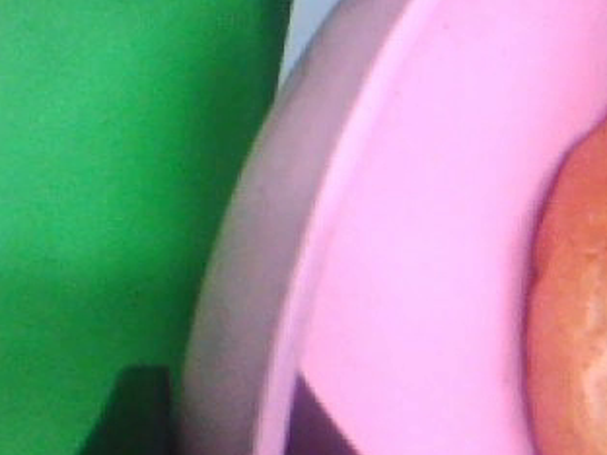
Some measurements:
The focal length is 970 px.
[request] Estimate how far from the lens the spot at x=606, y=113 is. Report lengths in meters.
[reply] 0.167m
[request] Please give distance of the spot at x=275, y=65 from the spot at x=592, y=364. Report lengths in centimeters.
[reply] 9.3cm
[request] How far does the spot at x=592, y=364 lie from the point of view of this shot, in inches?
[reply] 6.0in
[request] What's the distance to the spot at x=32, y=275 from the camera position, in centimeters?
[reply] 18.2cm
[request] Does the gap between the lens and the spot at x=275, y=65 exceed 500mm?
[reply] no
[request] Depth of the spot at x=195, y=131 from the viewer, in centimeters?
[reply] 20.0cm
